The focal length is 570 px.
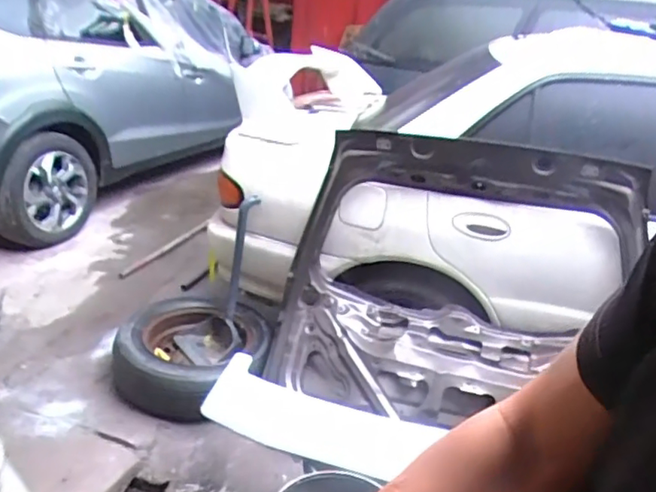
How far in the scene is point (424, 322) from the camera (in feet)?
6.165

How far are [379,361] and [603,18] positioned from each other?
4.777 ft

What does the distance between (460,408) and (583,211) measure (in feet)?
2.324

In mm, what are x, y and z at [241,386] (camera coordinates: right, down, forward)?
(-234, 383, 1574)

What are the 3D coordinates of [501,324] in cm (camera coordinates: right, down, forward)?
(57.9, 26.2, 187.1)

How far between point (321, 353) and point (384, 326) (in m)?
0.227

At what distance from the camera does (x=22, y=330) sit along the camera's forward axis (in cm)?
232.8

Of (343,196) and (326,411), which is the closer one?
(326,411)

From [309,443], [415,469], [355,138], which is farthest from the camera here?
[355,138]

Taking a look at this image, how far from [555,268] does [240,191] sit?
125.1 cm

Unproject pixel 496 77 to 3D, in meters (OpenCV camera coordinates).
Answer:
(0.550, -0.550, 1.834)

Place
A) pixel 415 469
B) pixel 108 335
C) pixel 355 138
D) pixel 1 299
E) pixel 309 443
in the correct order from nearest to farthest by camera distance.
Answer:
pixel 415 469, pixel 309 443, pixel 355 138, pixel 108 335, pixel 1 299

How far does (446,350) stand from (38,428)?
1.311 m

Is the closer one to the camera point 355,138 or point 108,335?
point 355,138

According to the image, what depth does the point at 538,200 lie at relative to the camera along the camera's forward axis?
68.01 inches

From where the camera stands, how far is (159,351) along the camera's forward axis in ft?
6.884

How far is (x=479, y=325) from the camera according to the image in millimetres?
1857

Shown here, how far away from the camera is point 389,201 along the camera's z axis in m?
1.853

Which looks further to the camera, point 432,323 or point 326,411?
point 432,323

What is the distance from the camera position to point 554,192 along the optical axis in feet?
5.412

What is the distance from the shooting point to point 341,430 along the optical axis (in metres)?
1.516

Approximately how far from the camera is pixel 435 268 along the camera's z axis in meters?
1.891

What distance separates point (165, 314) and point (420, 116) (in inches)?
47.49
